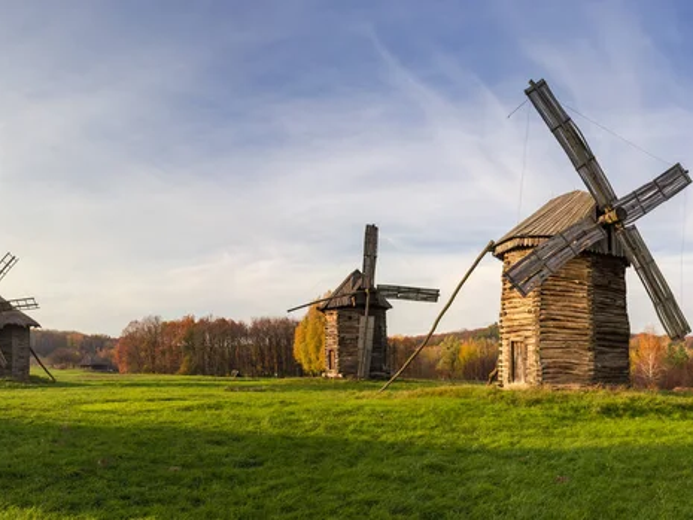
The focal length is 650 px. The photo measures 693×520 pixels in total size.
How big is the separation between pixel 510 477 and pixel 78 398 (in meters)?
21.4

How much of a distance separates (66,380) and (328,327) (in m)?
21.1

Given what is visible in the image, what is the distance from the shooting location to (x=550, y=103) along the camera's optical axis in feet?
86.3

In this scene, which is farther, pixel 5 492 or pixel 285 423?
pixel 285 423

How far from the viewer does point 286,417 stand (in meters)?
20.8

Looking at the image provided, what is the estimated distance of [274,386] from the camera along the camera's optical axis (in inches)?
1468

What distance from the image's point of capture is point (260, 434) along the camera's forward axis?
1836cm

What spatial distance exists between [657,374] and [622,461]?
72.4 metres

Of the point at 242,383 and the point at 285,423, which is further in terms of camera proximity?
the point at 242,383

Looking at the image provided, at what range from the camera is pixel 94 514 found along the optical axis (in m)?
11.8

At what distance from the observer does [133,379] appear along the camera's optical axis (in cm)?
5423

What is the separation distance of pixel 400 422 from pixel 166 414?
8.00 metres

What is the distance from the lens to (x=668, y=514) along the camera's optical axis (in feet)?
38.9

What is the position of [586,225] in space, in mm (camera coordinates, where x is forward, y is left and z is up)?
(25786, -9350, 1335)

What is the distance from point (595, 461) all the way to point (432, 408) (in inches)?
292

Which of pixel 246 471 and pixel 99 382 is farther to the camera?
pixel 99 382

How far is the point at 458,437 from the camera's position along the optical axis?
18.4m

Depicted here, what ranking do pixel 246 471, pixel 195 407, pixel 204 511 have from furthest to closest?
1. pixel 195 407
2. pixel 246 471
3. pixel 204 511

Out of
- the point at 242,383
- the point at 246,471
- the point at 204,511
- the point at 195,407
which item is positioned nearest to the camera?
the point at 204,511

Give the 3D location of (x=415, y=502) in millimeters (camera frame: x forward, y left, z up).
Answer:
(12670, -1326, -4722)

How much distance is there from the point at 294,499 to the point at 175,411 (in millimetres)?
10915

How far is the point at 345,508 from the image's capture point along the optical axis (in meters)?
12.4

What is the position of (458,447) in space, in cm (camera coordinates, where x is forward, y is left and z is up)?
(1713, -292, -492)
